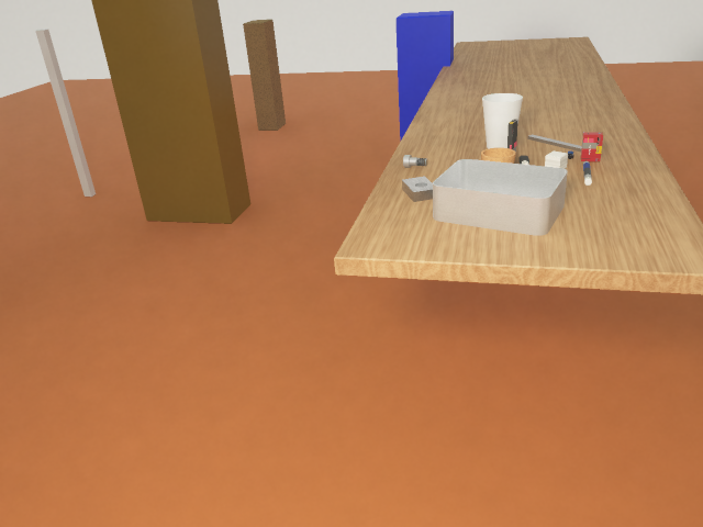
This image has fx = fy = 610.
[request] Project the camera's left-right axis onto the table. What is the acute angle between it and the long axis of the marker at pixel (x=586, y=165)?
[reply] Approx. 73 deg
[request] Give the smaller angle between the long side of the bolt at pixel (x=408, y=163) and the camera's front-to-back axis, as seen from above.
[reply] Approx. 67 deg
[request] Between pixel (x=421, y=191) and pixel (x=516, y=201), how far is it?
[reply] Approx. 19.2 centimetres
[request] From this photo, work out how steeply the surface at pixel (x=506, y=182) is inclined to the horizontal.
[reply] Approx. 90 deg
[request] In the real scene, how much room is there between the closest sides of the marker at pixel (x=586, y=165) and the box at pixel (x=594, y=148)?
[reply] Approx. 1.1 centimetres
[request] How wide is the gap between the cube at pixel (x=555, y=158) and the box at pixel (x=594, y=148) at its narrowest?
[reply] Approx. 4.6 centimetres
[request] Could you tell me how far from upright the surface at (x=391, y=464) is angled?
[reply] Approx. 90 deg
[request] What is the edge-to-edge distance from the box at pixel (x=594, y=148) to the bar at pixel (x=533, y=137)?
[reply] Approx. 3.5 centimetres
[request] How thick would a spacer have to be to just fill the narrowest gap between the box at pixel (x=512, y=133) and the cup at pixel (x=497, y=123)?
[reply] Approx. 1.3 centimetres
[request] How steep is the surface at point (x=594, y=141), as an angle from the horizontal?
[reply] Approx. 89 deg
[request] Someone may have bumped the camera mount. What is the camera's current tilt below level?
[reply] Approx. 28 deg
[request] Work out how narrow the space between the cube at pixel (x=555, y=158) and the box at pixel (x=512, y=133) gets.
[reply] Approx. 8.5 centimetres
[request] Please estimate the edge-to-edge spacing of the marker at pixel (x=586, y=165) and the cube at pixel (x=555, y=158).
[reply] Approx. 2.7 centimetres
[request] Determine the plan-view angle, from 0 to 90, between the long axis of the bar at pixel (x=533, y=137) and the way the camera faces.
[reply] Approx. 33 deg
